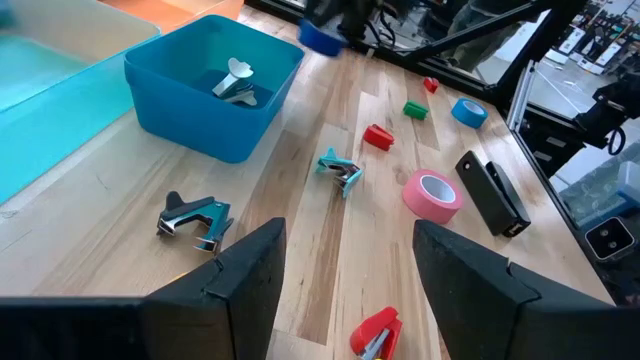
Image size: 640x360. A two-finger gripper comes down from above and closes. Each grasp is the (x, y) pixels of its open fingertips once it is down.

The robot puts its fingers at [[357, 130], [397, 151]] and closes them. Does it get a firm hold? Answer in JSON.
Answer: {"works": true}

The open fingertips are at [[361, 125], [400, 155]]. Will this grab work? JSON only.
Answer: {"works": true}

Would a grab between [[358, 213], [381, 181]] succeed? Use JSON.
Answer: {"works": false, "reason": "misses"}

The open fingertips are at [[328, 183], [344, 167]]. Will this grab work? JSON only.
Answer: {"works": true}

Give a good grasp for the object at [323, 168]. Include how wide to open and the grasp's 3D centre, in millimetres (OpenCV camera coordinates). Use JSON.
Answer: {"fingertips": [[301, 161], [370, 194]], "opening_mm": 80, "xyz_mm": [15, -5, 342]}

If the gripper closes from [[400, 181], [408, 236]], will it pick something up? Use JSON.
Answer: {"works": false, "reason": "slips"}

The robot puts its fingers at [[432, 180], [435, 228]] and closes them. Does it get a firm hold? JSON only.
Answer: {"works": true}

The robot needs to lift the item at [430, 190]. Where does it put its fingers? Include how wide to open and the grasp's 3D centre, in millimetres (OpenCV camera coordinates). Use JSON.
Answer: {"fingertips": [[399, 178], [460, 222]], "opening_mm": 82, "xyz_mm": [121, 20, 367]}

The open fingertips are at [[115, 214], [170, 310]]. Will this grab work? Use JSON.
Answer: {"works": false, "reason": "misses"}

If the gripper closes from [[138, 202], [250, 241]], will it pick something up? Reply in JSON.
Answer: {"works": true}

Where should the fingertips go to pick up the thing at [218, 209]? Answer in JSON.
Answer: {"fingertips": [[145, 219], [241, 225]]}

